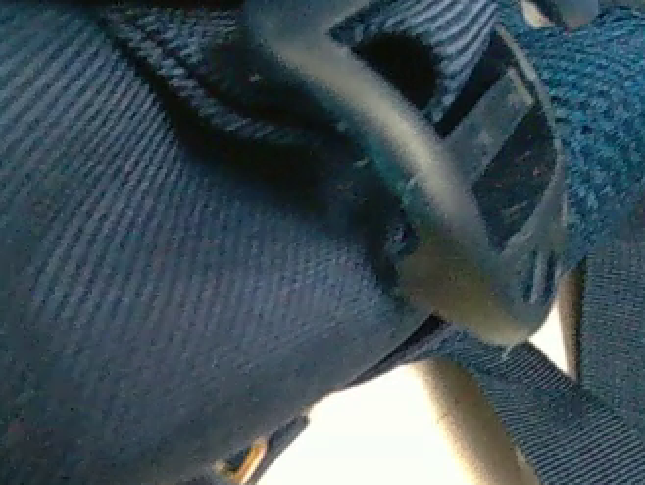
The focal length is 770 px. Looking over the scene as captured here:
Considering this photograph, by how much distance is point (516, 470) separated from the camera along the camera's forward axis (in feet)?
0.62

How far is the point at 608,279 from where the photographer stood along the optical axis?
8.67 inches

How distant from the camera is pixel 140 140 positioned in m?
0.06

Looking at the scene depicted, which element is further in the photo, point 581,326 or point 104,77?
point 581,326

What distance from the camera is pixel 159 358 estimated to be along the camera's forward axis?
0.197 ft

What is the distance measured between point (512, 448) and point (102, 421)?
15.4 centimetres

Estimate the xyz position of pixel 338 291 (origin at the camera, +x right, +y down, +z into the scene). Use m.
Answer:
(0.001, 0.005, 0.072)

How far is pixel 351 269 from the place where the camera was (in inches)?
2.88

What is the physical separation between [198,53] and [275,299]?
22mm

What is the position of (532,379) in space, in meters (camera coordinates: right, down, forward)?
(0.050, 0.033, 0.192)

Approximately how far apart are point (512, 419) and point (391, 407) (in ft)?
0.09

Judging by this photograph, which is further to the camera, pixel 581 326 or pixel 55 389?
pixel 581 326

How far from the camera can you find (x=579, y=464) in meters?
0.18

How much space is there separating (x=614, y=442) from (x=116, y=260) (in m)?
0.16

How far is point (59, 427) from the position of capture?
54mm

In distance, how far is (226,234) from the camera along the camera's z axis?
6.6 centimetres

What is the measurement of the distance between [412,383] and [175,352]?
0.463 ft

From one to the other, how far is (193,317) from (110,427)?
0.01 m

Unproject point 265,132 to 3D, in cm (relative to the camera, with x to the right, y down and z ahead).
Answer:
(-0.5, -0.9, 6.7)

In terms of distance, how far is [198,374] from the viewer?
63mm
